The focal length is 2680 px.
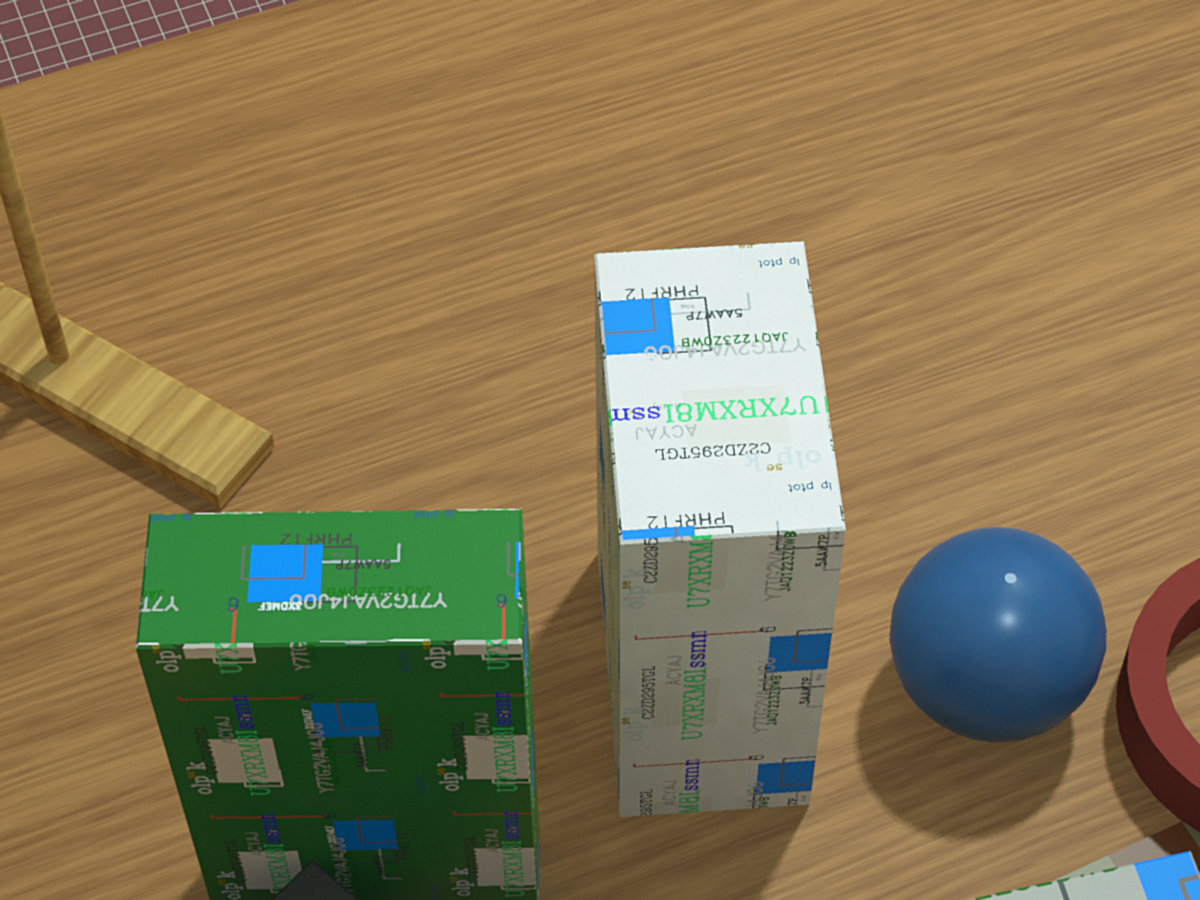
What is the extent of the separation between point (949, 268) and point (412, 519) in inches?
13.25

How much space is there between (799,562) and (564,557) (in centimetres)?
18.4

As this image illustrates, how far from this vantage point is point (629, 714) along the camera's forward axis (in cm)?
78.0

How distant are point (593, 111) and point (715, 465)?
31.3cm

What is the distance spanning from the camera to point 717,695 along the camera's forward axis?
2.539ft

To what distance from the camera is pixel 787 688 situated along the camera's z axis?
77.4cm

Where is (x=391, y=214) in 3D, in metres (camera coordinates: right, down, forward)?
(-0.076, -0.085, 0.972)

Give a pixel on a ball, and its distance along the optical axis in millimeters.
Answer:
[998, 634], 799 millimeters

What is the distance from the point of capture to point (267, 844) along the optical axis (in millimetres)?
749

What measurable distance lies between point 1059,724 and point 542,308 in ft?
0.796

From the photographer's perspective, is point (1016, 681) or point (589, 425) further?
point (589, 425)

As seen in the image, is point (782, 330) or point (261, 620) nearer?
point (261, 620)

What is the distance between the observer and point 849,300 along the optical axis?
3.112ft

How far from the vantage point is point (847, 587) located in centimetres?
88.2

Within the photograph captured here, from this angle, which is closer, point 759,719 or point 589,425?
point 759,719

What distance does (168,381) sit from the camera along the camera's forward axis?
91.5 centimetres

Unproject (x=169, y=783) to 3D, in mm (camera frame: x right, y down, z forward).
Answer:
(-135, 105, 842)

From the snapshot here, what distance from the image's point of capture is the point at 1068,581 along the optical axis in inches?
31.92
